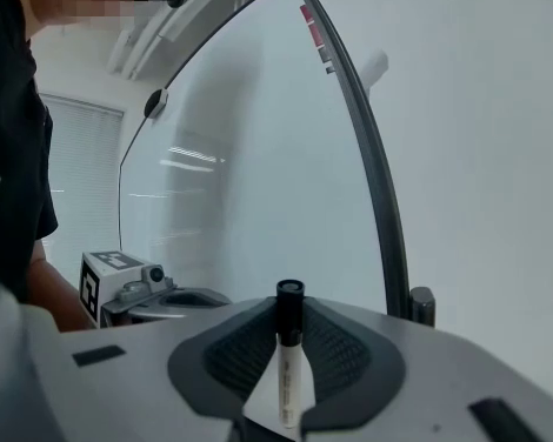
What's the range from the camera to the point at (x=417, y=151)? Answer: 31.8 cm
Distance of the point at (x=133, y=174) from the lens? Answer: 61.2 cm
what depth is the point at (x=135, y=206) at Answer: 57.9 cm
